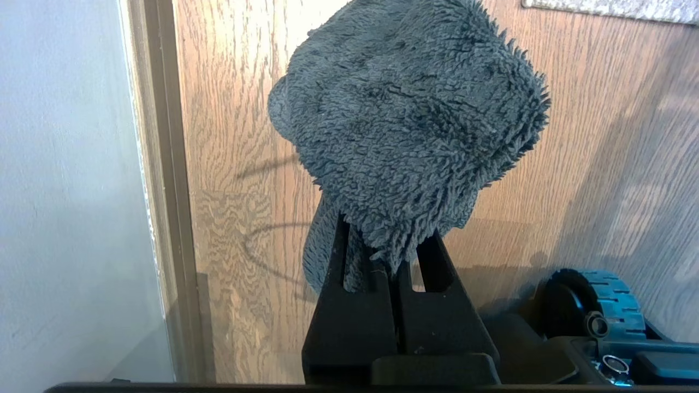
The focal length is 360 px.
Input: how far apart pixel (649, 212) and pixel (595, 243)
Measure in cm. A rough figure will do. Tell me briefly.
Output: About 8 centimeters apart.
Input: Pixel (545, 349) nearer to the lens than pixel (203, 154)? Return a boolean.
Output: true
Input: farther from camera: pixel (595, 243) than pixel (25, 236)? Return a boolean.
Output: true
Input: Pixel (240, 28): less than 69 centimeters from camera? Return a boolean.
Output: true
Input: So how far away from us is pixel (649, 212) in this picture? Measure in cm. A rough figure will do. Tell me briefly.
Output: Close to 51 centimeters.
